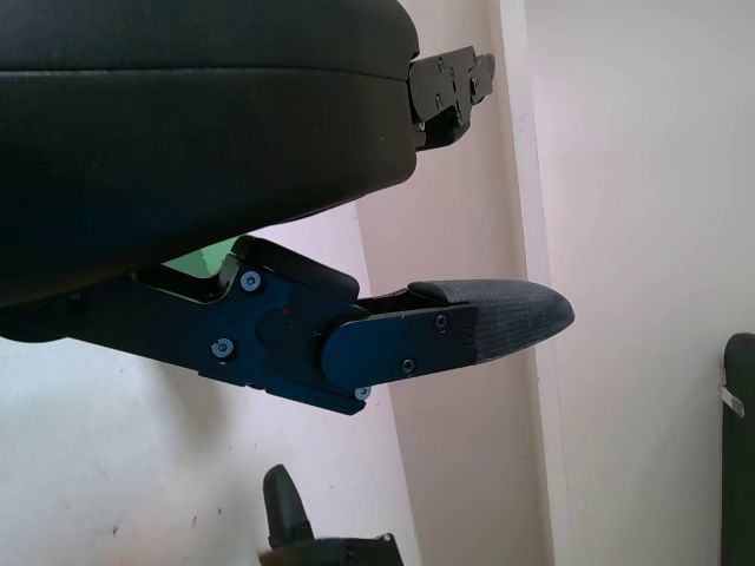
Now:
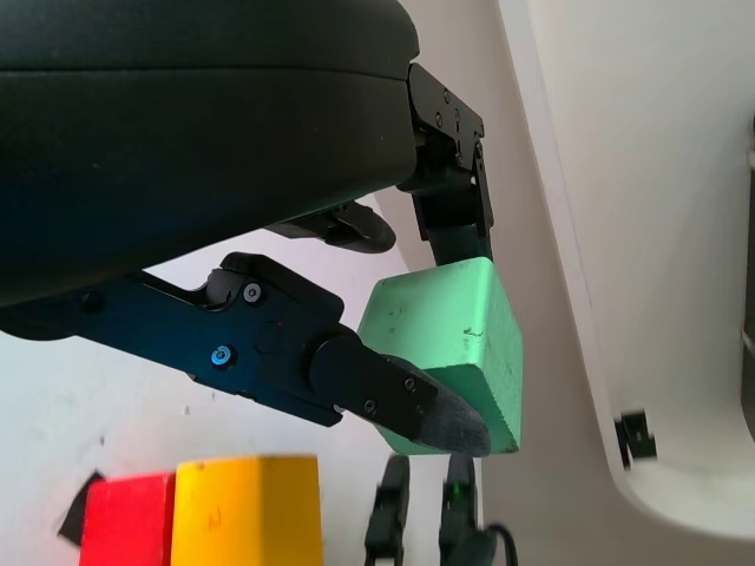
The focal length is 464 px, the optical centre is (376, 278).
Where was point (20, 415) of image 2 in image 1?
[58, 475]
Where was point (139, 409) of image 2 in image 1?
[156, 505]
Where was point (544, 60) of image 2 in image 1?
[550, 260]
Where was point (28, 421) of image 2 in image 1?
[63, 484]
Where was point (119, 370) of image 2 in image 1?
[151, 454]
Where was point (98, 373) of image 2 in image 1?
[134, 450]
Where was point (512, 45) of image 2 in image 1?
[528, 242]
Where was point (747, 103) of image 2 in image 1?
[714, 329]
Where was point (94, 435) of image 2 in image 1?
[109, 524]
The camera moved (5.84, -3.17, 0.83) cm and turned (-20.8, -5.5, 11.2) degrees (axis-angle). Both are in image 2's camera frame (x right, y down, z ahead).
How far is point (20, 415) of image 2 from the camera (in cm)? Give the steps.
Same point in image 1: (58, 475)
Lens distortion: small
Corrected for the turn = (58, 475) rotated by (20.8, 5.5, -11.2) degrees = (167, 336)
Shift in x = 167 - 20 = 147 px
Pixels from centre = 167 - 376 = -209 px
Depth = (focal length · move right - pixels from centre · move ahead) / shift = (464 · 5.84 - (-209) · 0.83) / 147 = (2709.76 - (-173.47)) / 147 = 2883.23 / 147 = 19.6 cm
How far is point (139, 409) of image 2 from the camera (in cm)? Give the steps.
Same point in image 1: (156, 505)
Lens distortion: small
Corrected for the turn = (156, 505) rotated by (20.8, 5.5, -11.2) degrees = (254, 345)
Shift in x = 254 - 139 = 115 px
Pixels from centre = 254 - 376 = -122 px
Depth = (focal length · move right - pixels from centre · move ahead) / shift = (464 · 5.84 - (-122) · 0.83) / 115 = (2709.76 - (-101.26)) / 115 = 2811.02 / 115 = 24.4 cm
